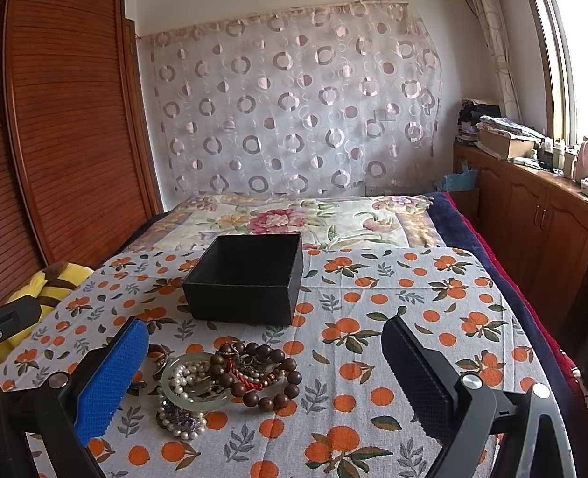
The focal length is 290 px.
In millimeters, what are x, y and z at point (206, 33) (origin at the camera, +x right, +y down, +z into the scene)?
(-630, -1604, 1745)

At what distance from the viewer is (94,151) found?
96.6cm

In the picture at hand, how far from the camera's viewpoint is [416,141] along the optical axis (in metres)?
1.951

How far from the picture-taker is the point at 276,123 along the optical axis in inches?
80.13

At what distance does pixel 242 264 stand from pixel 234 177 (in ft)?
6.385

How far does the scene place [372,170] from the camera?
2.116 m

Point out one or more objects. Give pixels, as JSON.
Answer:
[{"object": "dark wooden bead bracelet", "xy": [266, 375]}, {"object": "pale green jade bangle", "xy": [192, 384]}, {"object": "wooden cabinet", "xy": [545, 223]}]

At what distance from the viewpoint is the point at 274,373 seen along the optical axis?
24.8 cm

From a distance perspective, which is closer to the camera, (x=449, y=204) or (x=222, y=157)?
(x=449, y=204)

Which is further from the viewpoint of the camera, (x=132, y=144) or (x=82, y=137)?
(x=132, y=144)

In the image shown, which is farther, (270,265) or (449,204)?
(449,204)

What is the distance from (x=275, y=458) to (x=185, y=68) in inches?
95.59

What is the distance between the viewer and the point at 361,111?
1.941 m

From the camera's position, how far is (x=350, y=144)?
206.2cm

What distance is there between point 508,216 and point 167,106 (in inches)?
100.37

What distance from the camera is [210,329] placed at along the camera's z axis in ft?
1.049

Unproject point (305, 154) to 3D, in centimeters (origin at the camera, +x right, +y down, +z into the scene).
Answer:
(9.4, -64.2, 212.6)

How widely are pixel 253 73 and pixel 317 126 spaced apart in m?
0.628
